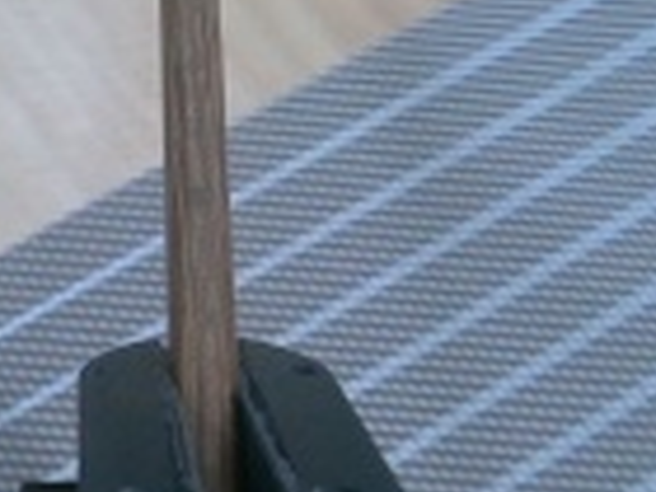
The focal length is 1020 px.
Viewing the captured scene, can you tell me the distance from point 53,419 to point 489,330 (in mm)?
74

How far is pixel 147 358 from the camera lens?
104 mm

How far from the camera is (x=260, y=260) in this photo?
175mm

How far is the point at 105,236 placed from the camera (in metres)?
0.17

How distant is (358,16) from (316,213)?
0.135ft

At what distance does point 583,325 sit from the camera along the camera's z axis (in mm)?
183

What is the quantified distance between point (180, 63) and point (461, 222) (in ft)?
0.29

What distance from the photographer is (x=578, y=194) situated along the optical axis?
0.19m

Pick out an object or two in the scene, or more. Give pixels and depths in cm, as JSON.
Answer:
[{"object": "chopstick", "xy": [194, 161], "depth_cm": 10.1}]

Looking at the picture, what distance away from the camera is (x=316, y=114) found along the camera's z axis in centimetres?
18.9

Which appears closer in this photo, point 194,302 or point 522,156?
point 194,302

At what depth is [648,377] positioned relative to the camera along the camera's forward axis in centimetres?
18.2

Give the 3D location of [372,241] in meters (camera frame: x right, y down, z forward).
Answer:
(0.007, 0.000, 0.181)

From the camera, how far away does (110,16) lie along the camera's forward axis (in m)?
0.19

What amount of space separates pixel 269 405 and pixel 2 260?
0.09 m

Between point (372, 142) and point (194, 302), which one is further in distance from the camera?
point (372, 142)

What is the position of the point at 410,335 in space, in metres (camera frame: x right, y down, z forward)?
(0.013, 0.015, 0.176)

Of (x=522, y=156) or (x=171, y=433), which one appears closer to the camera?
(x=171, y=433)
